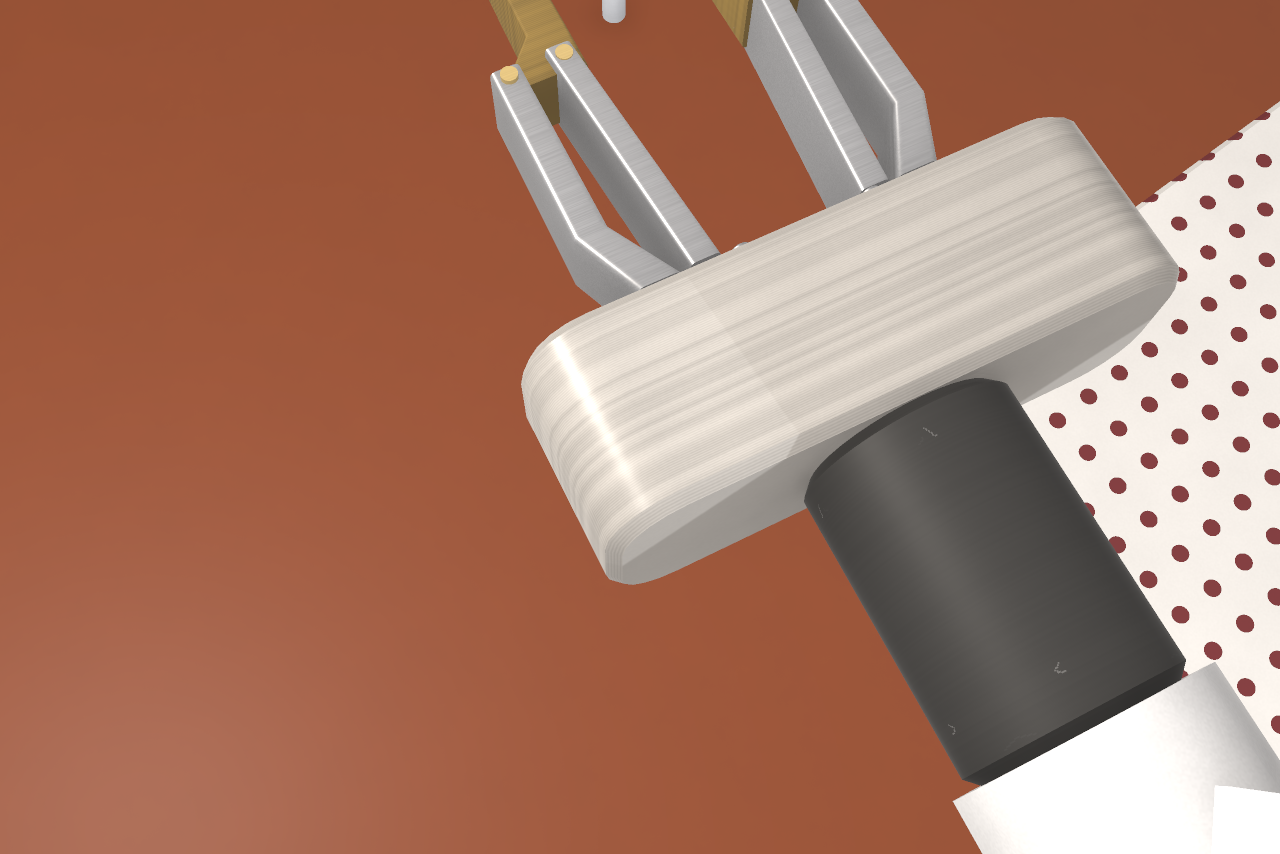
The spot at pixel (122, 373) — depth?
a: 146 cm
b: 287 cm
a
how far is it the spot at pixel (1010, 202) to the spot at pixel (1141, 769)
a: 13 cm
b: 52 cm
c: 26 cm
a
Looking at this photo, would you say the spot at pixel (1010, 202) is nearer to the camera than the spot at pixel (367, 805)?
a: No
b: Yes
b
